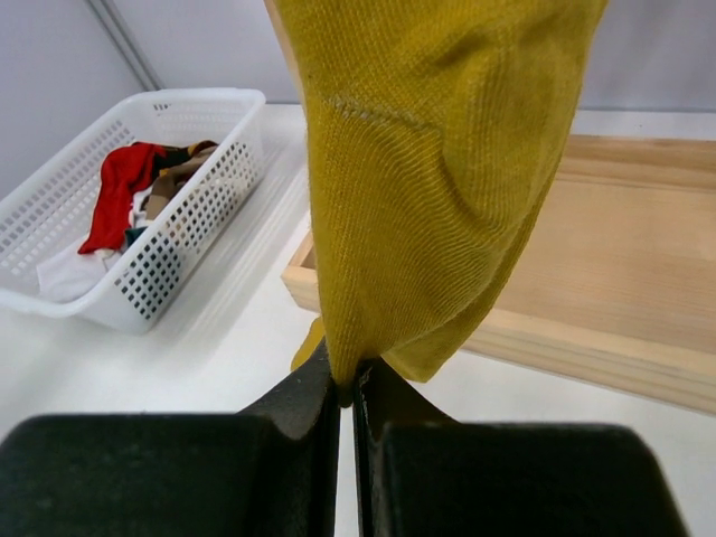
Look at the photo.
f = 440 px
Question: The surface at (x=498, y=324): how much farther than the mustard sock at (x=435, y=169), in metres? Digits only.
Answer: 0.229

Question: The surface at (x=113, y=342): how much farther than the surface at (x=558, y=388), in metres? Digits only.
Answer: 0.144

Question: The surface at (x=143, y=304): how much farther than the surface at (x=311, y=364), in metres? Digits only.
Answer: 0.335

Question: The surface at (x=132, y=346): how much farther than the surface at (x=508, y=380), in metres? Digits only.
Answer: 0.122

Question: Can you measure the surface at (x=132, y=346) to the surface at (x=113, y=342), in metres? Digits only.
Answer: 0.027

